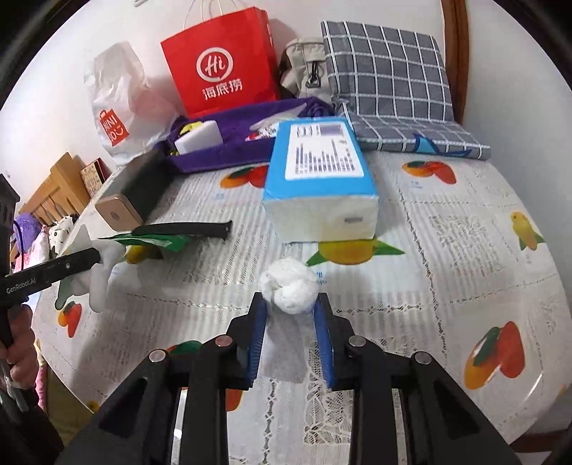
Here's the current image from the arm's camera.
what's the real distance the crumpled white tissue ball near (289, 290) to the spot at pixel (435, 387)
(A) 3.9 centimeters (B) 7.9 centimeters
B
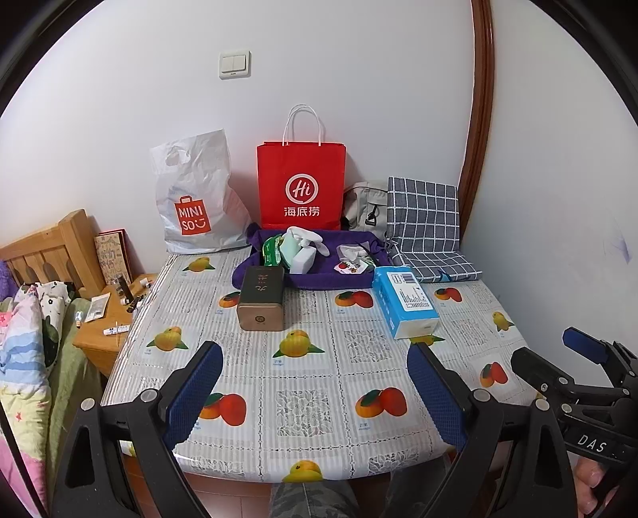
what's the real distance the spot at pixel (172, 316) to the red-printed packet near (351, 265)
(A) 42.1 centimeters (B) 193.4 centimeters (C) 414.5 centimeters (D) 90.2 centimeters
A
